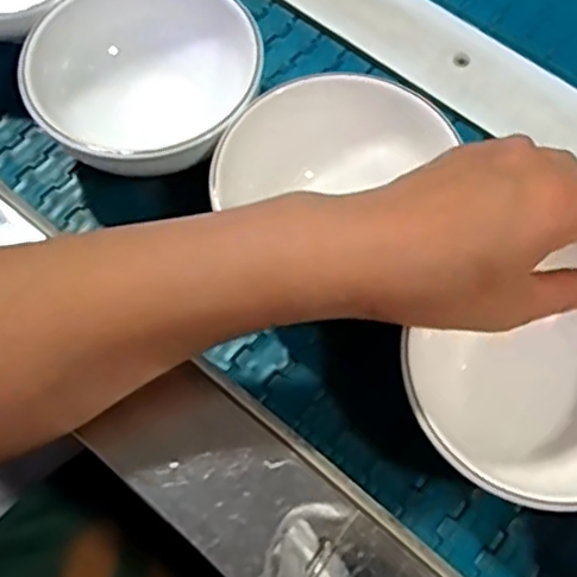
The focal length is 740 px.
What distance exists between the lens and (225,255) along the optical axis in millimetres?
256

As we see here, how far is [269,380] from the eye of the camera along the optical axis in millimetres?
347

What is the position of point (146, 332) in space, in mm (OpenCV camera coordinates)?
(-47, 14, 257)

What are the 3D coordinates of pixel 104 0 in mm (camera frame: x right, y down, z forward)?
(-94, -149, 380)

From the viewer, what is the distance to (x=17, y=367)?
25.7 cm

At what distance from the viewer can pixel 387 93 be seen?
347 millimetres

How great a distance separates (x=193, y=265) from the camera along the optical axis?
10.11 inches

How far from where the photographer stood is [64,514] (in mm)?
496

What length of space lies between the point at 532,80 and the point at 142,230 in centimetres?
22.9

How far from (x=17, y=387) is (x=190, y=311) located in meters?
0.064

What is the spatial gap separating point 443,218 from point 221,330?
87 mm

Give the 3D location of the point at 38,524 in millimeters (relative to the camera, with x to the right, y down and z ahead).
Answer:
(-156, 147, 492)

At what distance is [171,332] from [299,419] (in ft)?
0.330

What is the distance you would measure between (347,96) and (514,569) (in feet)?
0.727

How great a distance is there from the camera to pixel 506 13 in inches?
16.76

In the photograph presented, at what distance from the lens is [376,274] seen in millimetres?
250

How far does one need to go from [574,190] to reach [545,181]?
1.1 centimetres

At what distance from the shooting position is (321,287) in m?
0.252
